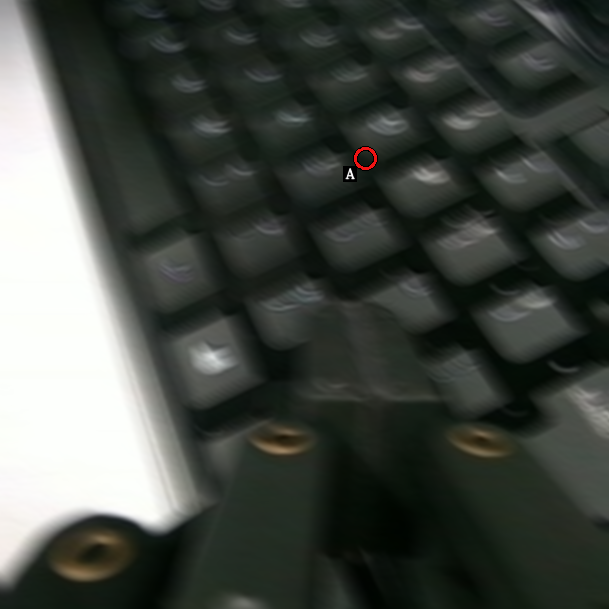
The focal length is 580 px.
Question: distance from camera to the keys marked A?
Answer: Approx. 0.135 m

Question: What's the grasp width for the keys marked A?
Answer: Approx. 0.017 m

